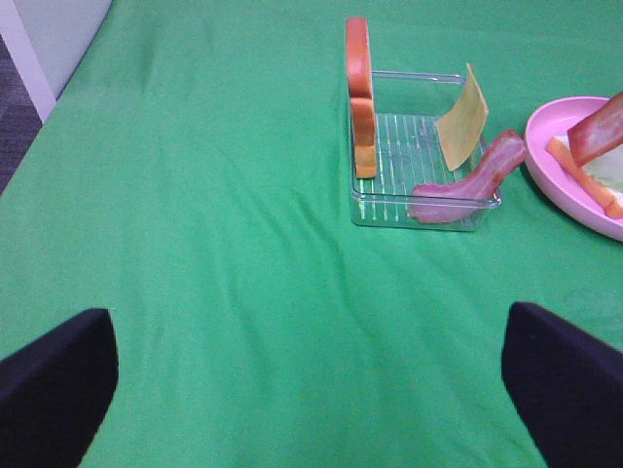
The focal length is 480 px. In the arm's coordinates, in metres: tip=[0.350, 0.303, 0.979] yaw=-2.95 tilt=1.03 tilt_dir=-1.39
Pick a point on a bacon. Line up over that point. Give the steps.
Bacon: pixel (507, 151)
Going straight down, the gripper lands: below the picture
Error right in the picture ≈ 0.184 m
Error up in the picture ≈ 0.258 m
Picture right, in the arm's axes = (cos(yaw), sin(yaw)) = (cos(-2.95), sin(-2.95)) = (-0.982, -0.190)
Picture up, in the arm's axes = (-sin(yaw), cos(yaw)) = (0.190, -0.982)
Move = error right × picture right + error up × picture up = 0.184 × (-0.982, -0.190) + 0.258 × (0.190, -0.982) = (-0.132, -0.288) m
Target = tip + move = (0.350, 0.303) + (-0.132, -0.288) = (0.218, 0.015) m
Length of the move = √((-0.132)² + (-0.288)²) = 0.317 m
Lined up to begin with (within 0.02 m)? 0.317 ≥ 0.02, so no
